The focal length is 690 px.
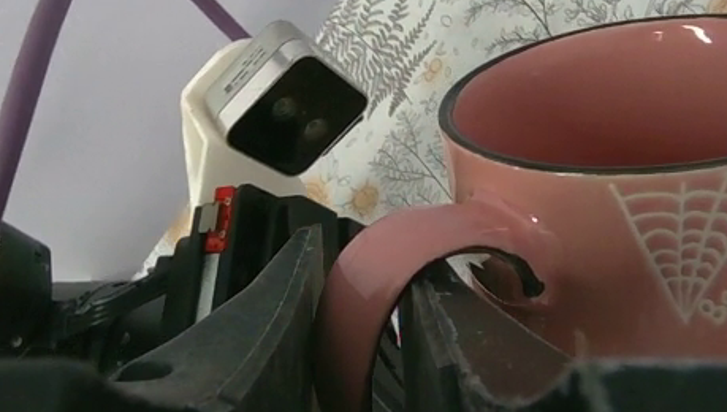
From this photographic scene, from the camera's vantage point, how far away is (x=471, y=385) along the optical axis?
65 mm

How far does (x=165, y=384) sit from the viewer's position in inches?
2.70

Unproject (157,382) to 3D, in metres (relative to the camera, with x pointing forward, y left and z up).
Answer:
(0.069, 0.020, -0.017)

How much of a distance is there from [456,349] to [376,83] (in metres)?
0.341

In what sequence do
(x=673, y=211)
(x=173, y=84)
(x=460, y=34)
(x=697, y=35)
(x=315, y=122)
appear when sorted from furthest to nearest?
(x=173, y=84) → (x=460, y=34) → (x=315, y=122) → (x=697, y=35) → (x=673, y=211)

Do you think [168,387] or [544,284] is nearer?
[168,387]

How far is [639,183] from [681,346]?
34 mm

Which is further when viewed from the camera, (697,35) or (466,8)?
(466,8)

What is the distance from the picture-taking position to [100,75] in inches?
19.92

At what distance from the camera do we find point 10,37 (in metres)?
0.465

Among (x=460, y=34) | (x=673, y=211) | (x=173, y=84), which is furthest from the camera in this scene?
(x=173, y=84)

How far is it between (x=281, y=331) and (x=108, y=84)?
1.556 feet

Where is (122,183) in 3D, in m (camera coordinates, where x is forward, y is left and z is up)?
(0.584, 0.205, 0.020)

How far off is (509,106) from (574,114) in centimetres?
1.9

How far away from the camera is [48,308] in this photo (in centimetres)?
23.2

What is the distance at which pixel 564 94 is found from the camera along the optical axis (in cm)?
17.7

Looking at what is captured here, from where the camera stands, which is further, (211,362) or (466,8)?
(466,8)

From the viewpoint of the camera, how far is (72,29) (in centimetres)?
47.3

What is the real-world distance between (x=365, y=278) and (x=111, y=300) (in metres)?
0.144

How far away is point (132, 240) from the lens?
63.1 cm

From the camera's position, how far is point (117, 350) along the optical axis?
22.0 cm

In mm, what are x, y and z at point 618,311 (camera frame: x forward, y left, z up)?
(129, -47, -19)

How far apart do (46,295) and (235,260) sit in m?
0.077
